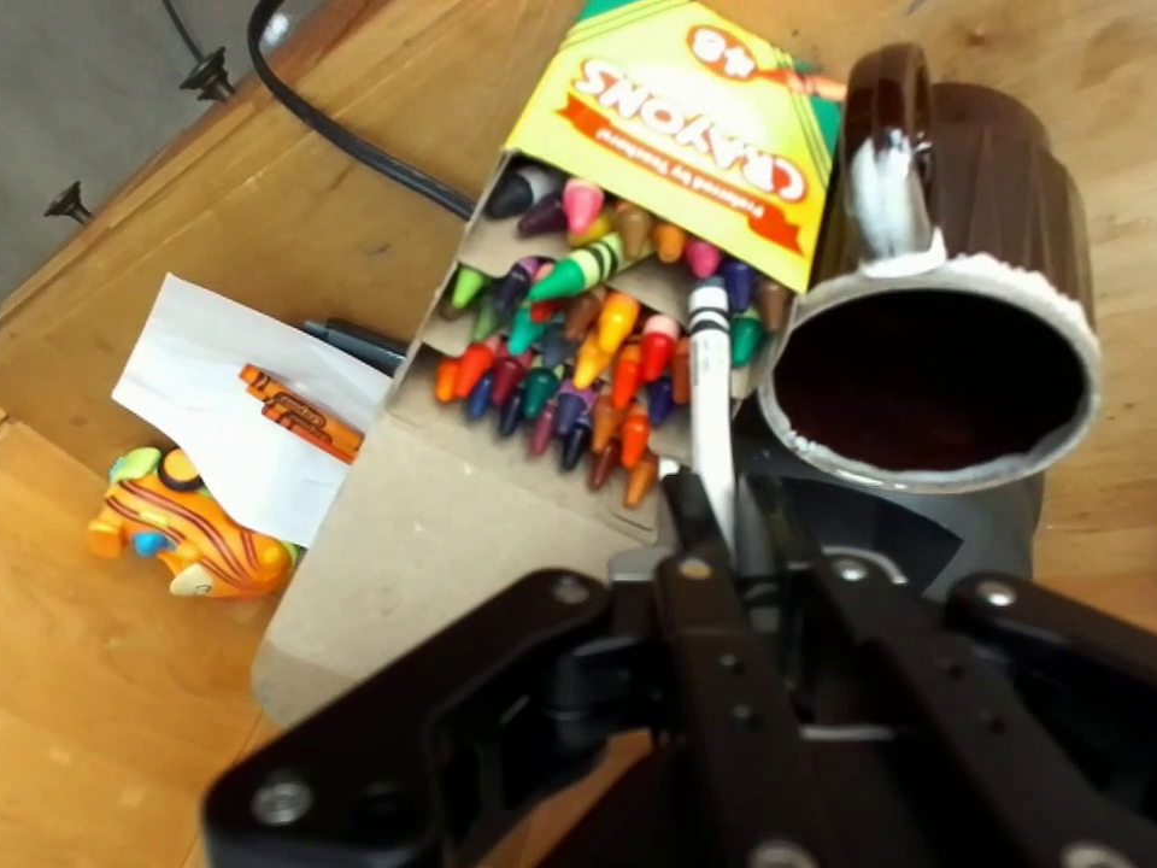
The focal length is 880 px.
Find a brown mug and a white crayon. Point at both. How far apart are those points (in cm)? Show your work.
Brown mug: at (1008, 182), depth ≈ 19.7 cm
White crayon: at (711, 385), depth ≈ 18.8 cm
Offset in the image plane ≈ 8.1 cm
Depth offset = 19.7 − 18.8 = 0.9 cm
Straight-line distance = √(offset in the image plane² + depth offset²) = √(8.1² + 0.9²) = 8.1 cm
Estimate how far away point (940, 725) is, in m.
0.088
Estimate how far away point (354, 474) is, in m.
0.206
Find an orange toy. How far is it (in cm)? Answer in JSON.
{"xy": [195, 532], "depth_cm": 52.7}
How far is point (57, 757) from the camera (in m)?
0.567
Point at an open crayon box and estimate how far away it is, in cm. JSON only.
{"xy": [676, 133], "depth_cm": 20.6}
